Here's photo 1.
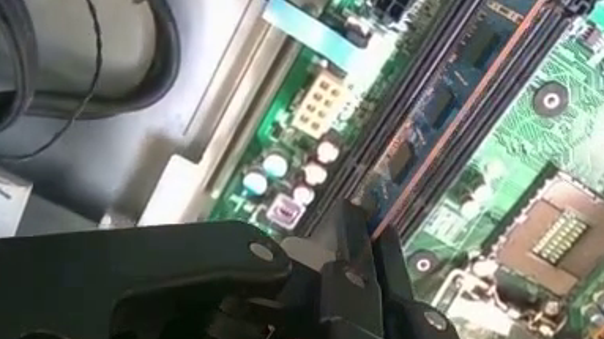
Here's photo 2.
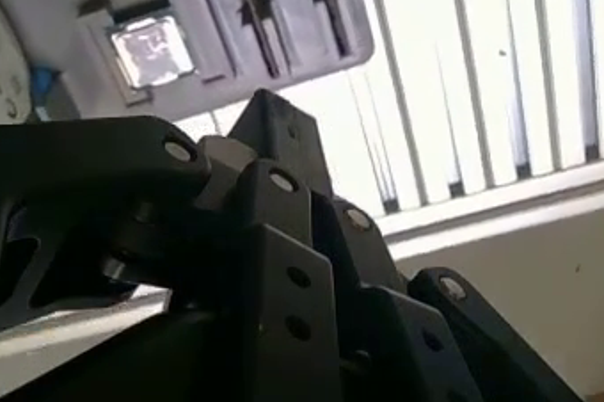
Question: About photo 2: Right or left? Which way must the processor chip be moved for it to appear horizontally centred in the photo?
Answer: Right

